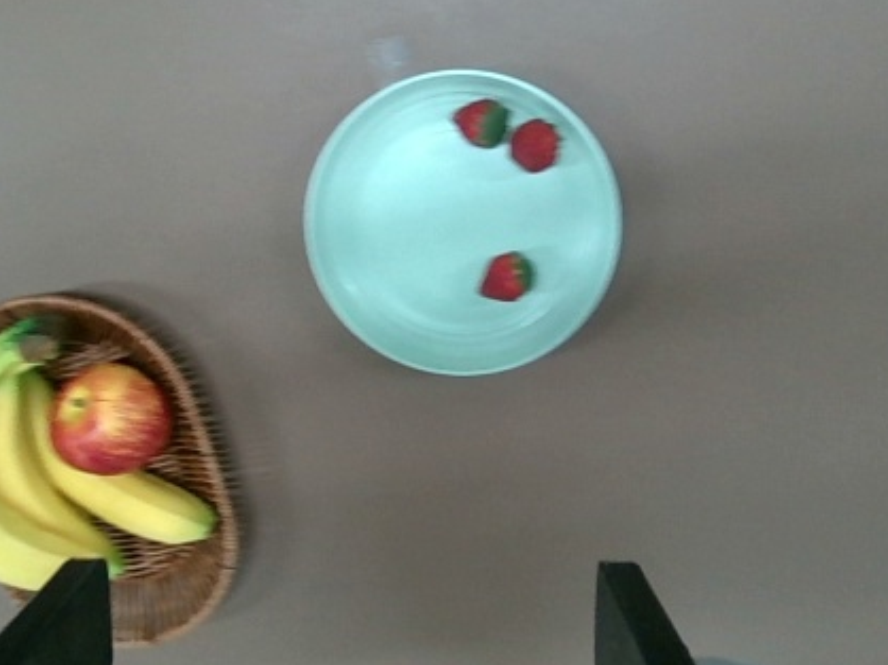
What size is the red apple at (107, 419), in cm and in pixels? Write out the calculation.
Actual size ≈ 7.6 cm
Edges: (52, 430), (169, 407)
Size in the image = √((169 - 52)² + (430 - 407)²) = 119 px
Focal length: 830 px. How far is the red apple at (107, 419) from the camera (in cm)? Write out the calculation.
Distance = focal length · actual size / size in the image = 830 · 7.6 / 119 = 53.0 cm
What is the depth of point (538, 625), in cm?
61.3
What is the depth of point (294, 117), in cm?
54.3
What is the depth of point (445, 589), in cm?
61.5
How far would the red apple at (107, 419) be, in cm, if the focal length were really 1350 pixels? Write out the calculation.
Distance = focal length · actual size / size in the image = 1350 · 7.6 / 119 = 86.2 cm
